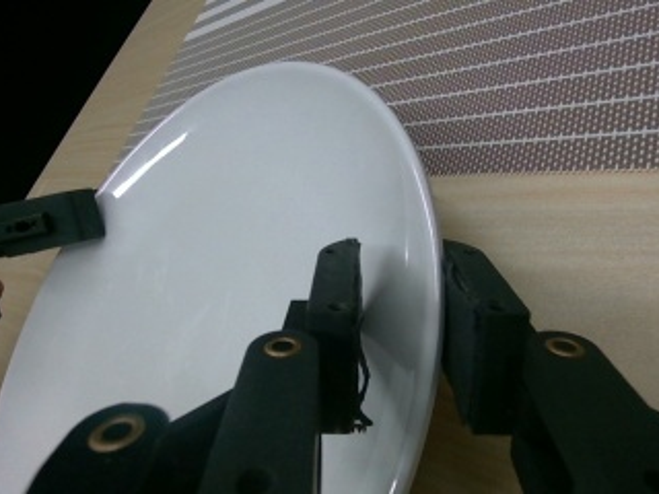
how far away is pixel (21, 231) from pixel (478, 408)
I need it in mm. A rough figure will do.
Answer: ~207 mm
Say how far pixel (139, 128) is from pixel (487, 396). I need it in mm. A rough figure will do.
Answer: Somewhere around 366 mm.
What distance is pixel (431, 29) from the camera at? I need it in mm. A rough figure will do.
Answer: About 202 mm from the camera.
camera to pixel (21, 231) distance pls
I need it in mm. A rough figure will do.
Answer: Pixel (21, 231) sits about 202 mm away.
